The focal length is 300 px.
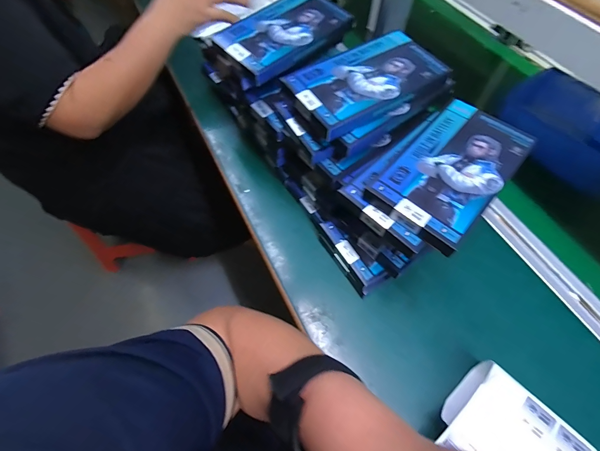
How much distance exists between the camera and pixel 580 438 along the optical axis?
262 millimetres

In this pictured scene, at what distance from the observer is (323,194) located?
38.6 cm

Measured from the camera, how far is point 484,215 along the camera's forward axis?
1.377 ft

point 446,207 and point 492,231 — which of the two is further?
point 492,231

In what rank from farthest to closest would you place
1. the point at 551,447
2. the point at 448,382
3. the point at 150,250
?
the point at 150,250
the point at 448,382
the point at 551,447

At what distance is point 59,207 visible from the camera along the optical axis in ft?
2.35

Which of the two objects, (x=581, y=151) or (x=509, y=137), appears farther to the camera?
(x=581, y=151)

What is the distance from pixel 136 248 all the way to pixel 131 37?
77.0 cm

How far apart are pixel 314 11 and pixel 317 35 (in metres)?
0.04

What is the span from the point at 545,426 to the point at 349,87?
367 mm

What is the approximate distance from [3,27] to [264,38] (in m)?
0.32

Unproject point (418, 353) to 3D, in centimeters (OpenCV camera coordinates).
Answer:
(13.6, 14.6, 34.6)

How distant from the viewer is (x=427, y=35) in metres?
0.64

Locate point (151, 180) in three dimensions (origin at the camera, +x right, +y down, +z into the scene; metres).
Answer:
(-0.402, -0.120, 0.820)

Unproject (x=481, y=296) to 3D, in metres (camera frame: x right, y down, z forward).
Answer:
(0.232, 0.090, 0.385)

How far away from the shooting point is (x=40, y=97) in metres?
0.50

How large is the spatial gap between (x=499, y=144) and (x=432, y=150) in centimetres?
6.8

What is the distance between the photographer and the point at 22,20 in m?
0.38

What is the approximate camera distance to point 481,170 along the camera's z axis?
0.947 feet

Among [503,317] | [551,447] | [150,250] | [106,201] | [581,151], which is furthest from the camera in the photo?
[150,250]

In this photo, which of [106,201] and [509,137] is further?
[106,201]

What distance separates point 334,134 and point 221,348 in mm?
227

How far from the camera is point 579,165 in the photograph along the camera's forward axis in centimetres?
42.5
